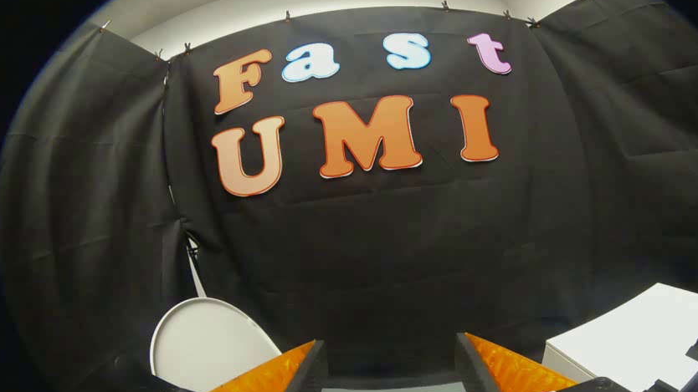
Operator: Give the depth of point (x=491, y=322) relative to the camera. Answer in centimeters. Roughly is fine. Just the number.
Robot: 101
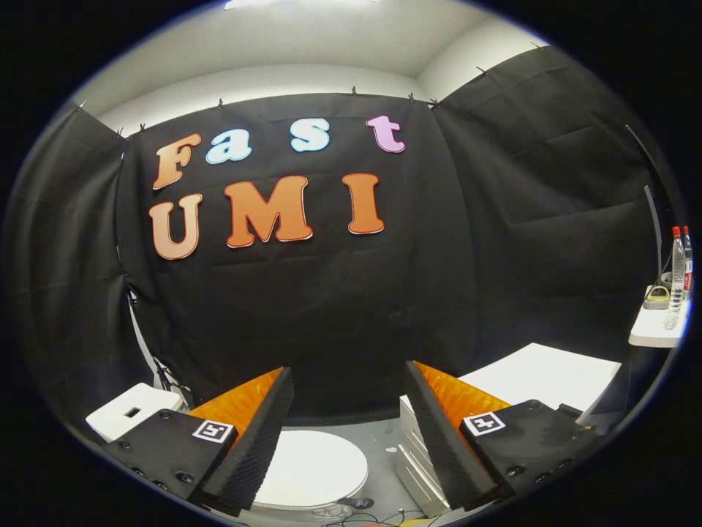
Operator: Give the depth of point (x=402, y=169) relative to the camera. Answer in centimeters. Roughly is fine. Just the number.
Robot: 117
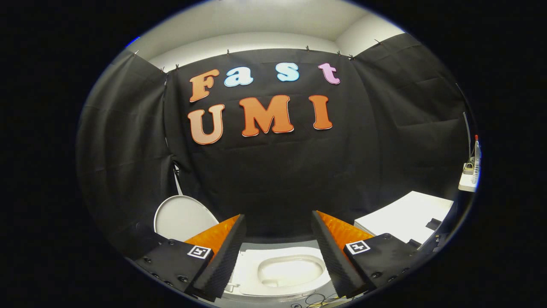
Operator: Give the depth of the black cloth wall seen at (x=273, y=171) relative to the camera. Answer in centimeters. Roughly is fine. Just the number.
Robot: 111
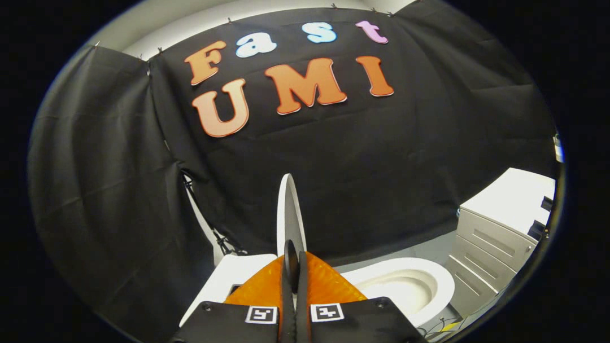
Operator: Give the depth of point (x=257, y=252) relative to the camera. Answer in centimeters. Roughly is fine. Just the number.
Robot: 135
